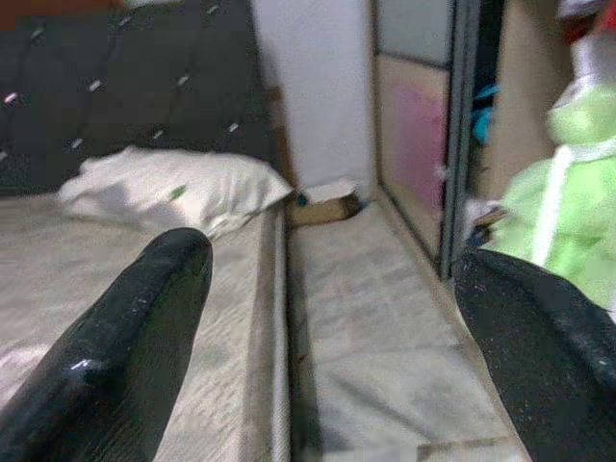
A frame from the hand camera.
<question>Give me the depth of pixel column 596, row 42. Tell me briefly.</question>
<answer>That's 64.1 cm.</answer>
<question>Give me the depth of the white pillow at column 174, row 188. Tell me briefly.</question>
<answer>That's 95.2 cm.</answer>
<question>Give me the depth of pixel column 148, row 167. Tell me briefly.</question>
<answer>That's 101.7 cm.</answer>
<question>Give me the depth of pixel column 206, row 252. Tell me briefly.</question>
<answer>That's 10.1 cm.</answer>
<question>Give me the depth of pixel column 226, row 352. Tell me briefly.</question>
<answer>That's 63.9 cm.</answer>
